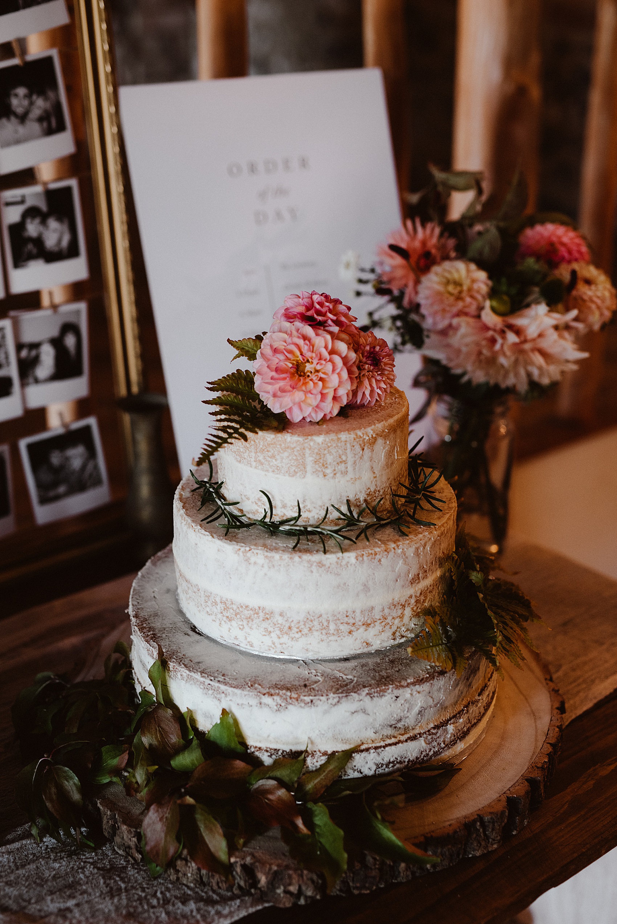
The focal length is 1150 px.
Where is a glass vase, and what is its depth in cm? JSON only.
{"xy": [475, 464], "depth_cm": 126.9}
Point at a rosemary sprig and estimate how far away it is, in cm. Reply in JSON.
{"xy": [346, 516], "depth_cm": 85.9}
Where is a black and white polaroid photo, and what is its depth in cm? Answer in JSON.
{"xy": [65, 470], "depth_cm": 134.6}
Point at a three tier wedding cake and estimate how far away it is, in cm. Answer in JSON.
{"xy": [312, 562], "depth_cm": 83.5}
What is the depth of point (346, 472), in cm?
85.2
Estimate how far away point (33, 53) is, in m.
1.175
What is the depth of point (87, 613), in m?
1.199
